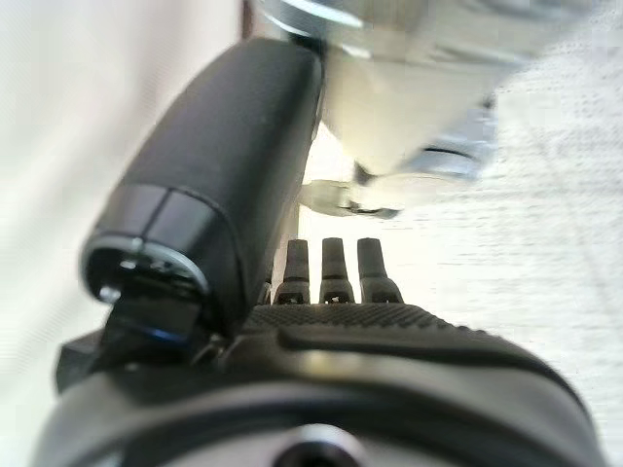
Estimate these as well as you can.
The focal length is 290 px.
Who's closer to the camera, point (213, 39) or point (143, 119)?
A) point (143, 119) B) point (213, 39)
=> A
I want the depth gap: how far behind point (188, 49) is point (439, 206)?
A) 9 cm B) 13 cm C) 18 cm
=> B
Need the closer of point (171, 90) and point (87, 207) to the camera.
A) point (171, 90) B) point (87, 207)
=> B
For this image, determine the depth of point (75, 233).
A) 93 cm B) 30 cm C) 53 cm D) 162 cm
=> B
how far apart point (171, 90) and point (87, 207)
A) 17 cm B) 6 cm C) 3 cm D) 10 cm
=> A
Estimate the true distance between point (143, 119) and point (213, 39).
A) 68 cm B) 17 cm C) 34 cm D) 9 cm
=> B
